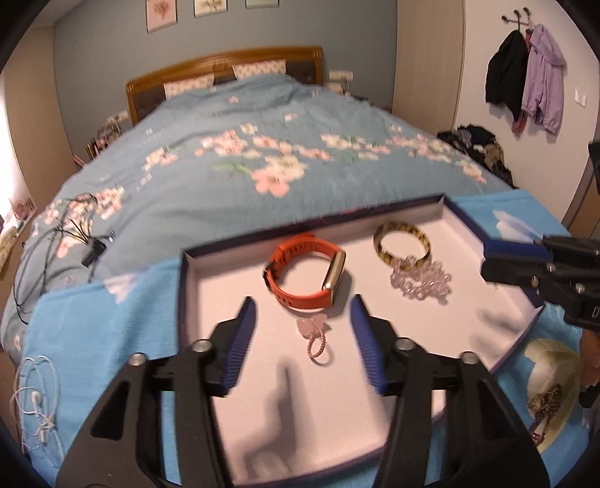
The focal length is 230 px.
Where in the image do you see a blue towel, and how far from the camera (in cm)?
(113, 323), 14.7 cm

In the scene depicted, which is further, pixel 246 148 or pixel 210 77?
pixel 210 77

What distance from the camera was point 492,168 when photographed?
3.477ft

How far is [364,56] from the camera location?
5.570 feet

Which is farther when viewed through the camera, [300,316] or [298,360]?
[300,316]

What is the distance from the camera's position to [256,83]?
1393mm

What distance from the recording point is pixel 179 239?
1.073 feet

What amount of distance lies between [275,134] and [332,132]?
220 mm

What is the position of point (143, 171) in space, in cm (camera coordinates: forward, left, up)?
(55.0, 47.8, 21.2)

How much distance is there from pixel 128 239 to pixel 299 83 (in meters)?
1.73

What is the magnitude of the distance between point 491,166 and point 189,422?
1.71m

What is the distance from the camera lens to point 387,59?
1.74 meters

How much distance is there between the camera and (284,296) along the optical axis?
163mm

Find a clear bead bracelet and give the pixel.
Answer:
(422, 280)

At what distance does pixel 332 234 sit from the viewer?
21.4 cm

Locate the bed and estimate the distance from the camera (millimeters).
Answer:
[263,124], 772 millimeters

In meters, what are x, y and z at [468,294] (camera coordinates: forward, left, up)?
(0.173, -0.157, -0.049)

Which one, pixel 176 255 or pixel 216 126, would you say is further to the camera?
pixel 216 126

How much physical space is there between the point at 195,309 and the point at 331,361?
0.375ft

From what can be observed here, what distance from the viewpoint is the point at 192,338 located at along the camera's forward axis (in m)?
0.15
